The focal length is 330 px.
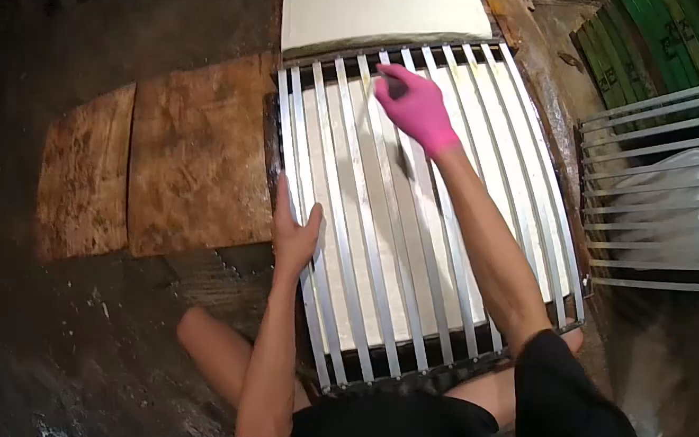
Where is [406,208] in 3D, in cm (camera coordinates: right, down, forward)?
(9.2, -1.7, 52.3)

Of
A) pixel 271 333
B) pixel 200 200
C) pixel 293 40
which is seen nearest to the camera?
pixel 271 333

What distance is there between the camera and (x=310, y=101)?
1.874 ft

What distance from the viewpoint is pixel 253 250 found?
0.822 m

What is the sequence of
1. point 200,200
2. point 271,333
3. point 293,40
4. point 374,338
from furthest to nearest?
point 200,200 > point 293,40 > point 374,338 > point 271,333

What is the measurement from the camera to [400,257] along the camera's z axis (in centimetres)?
51.2

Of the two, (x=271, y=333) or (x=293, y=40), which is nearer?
(x=271, y=333)

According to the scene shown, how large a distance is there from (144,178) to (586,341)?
140.1cm

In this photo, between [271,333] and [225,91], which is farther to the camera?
[225,91]

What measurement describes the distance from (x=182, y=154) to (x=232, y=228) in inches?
11.33

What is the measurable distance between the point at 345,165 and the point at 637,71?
97.8cm

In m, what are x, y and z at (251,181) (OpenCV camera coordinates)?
(-0.262, -0.098, 0.841)

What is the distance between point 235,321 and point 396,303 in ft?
1.491

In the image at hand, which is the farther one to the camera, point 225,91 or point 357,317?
point 225,91

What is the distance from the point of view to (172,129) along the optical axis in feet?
2.855

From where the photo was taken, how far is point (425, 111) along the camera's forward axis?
1.279 ft

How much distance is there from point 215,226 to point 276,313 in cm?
48.0

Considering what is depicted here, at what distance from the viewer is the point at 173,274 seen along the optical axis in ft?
2.629

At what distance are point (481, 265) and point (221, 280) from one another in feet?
2.197

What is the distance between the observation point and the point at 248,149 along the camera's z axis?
85.7cm

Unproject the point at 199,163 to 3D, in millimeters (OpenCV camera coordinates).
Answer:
(-435, -154, 859)

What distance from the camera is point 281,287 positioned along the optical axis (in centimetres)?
45.4

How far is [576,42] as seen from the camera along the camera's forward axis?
87.3 cm
